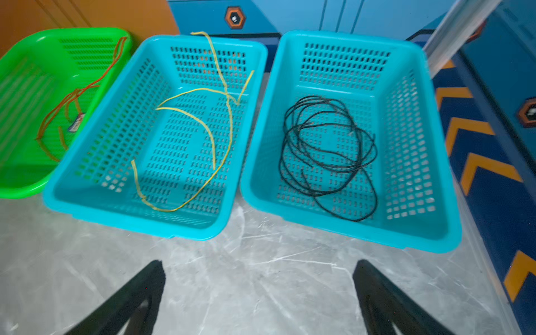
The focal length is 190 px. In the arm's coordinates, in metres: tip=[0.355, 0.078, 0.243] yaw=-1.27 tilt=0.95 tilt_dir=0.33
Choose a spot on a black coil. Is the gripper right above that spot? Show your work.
Black coil: at (308, 154)
Where the gripper would land: (270, 270)
Offset right in the picture ≈ 0.078 m
Offset up in the picture ≈ 0.190 m
Picture right, in the arm's axes = (cos(yaw), sin(yaw)) = (cos(-1.27), sin(-1.27)) = (0.296, -0.955)
Picture up, in the arm's axes = (-sin(yaw), cos(yaw)) = (0.955, 0.296)
Move = offset right × picture right + offset up × picture up = 0.078 × (0.296, -0.955) + 0.190 × (0.955, 0.296) = (0.205, -0.018) m
Target = tip + move = (0.355, 0.078) + (0.205, -0.018) = (0.560, 0.060) m
Length of the move = √(0.205² + (-0.018)²) = 0.206 m
Lined up (within 0.02 m)? 0.206 ≥ 0.02, so no
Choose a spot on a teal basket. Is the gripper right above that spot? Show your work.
Teal basket: at (371, 72)
Where the gripper would land: (270, 270)
Offset right in the picture ≈ 0.222 m
Offset up in the picture ≈ 0.350 m
Picture right, in the arm's axes = (cos(yaw), sin(yaw)) = (cos(-1.27), sin(-1.27)) = (0.296, -0.955)
Picture up, in the arm's axes = (-sin(yaw), cos(yaw)) = (0.955, 0.296)
Move = offset right × picture right + offset up × picture up = 0.222 × (0.296, -0.955) + 0.350 × (0.955, 0.296) = (0.400, -0.108) m
Target = tip + move = (0.355, 0.078) + (0.400, -0.108) = (0.755, -0.030) m
Length of the move = √(0.400² + (-0.108)²) = 0.414 m
Lined up (within 0.02 m)? 0.414 ≥ 0.02, so no
